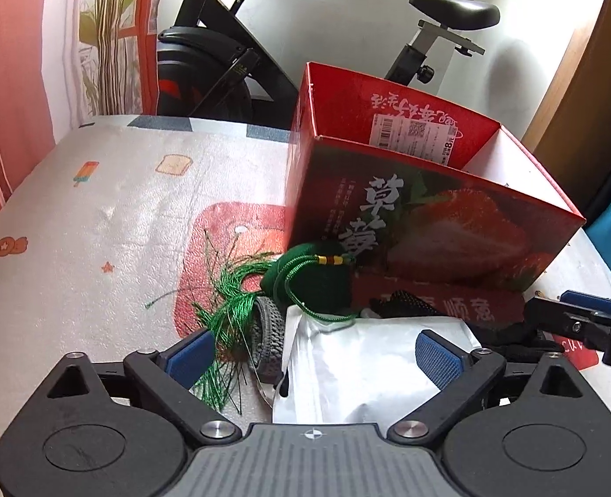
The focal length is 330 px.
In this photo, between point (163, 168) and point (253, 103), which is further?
point (253, 103)

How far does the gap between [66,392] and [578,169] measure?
3.199 ft

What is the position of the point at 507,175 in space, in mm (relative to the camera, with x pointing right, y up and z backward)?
(278, 102, -385)

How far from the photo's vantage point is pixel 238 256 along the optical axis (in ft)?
0.980

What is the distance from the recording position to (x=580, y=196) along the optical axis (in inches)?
26.33

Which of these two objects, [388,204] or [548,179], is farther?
[548,179]

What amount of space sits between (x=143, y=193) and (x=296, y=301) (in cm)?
22.8

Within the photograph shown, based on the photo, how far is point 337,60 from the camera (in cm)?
101.2

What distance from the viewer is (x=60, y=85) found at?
327 millimetres

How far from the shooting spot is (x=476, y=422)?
2.18 inches

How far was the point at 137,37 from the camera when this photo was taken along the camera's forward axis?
49.3 cm

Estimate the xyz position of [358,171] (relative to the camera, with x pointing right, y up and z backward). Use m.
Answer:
(0.038, 0.055, -0.232)

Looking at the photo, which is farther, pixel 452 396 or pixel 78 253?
pixel 78 253

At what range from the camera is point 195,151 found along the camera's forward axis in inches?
15.91

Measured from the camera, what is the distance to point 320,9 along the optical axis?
88.1 centimetres

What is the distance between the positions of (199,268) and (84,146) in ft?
0.933

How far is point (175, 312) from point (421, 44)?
87.1cm

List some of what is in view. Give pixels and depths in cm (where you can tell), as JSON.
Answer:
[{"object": "red strawberry box", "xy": [430, 226], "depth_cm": 26.9}, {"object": "dark grey band", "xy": [270, 332]}, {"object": "pale printed cloth", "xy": [122, 222], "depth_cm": 29.4}, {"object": "silver foil pouch", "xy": [364, 371]}, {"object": "green tasselled sachet", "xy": [311, 279], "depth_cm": 22.8}, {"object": "exercise bike", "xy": [215, 68], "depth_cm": 74.6}]
